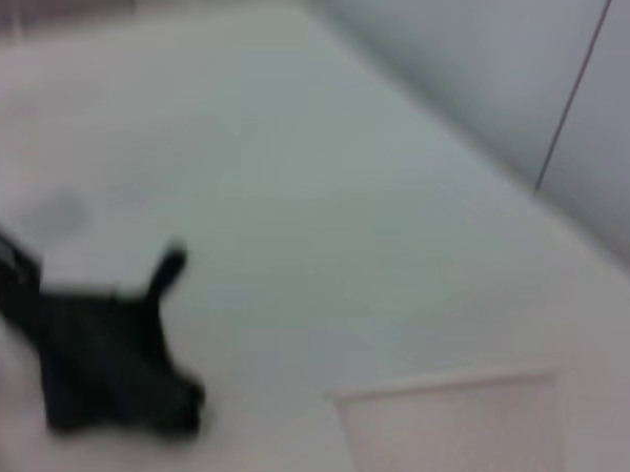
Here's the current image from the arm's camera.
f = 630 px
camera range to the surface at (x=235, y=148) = 50 cm
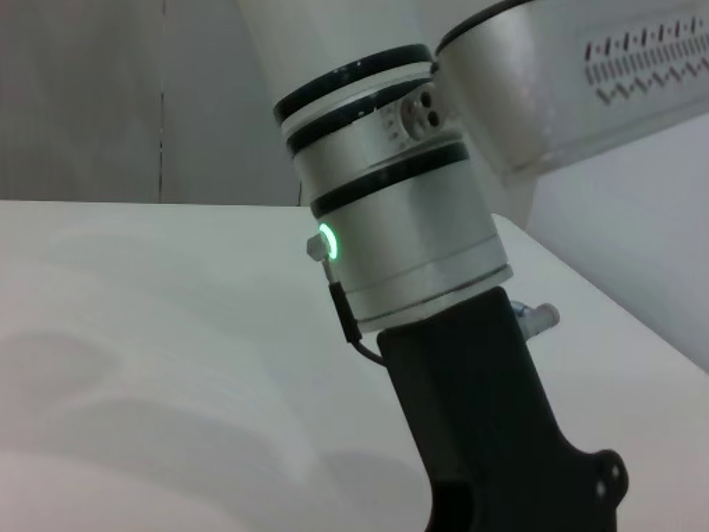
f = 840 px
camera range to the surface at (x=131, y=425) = 47 cm
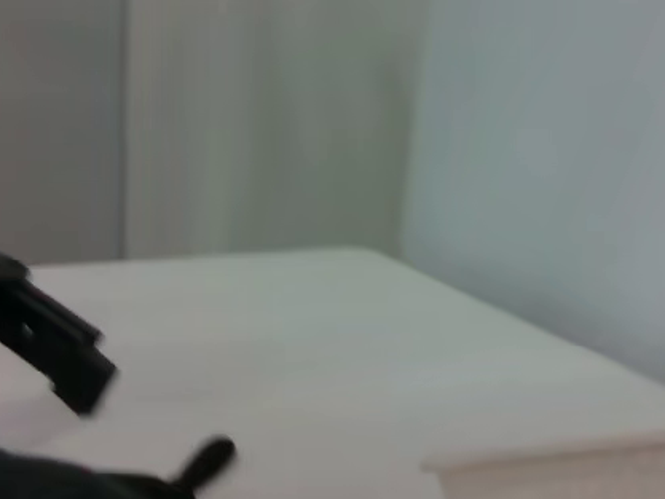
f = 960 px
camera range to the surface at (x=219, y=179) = 131 cm
